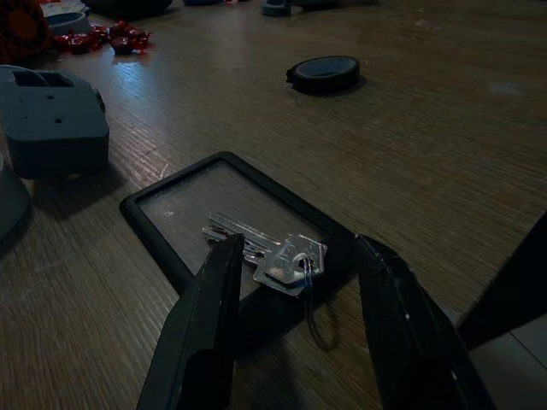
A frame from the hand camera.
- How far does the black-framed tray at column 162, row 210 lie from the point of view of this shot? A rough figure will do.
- around 17 cm
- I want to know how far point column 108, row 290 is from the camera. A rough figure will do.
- around 14 cm
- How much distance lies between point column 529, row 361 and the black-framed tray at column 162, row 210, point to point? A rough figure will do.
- around 99 cm
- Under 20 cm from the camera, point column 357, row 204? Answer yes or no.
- yes
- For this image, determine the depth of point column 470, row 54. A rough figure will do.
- around 29 cm
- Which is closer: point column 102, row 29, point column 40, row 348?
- point column 40, row 348
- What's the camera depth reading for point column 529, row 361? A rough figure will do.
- around 80 cm
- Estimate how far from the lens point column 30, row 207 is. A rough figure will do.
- around 18 cm
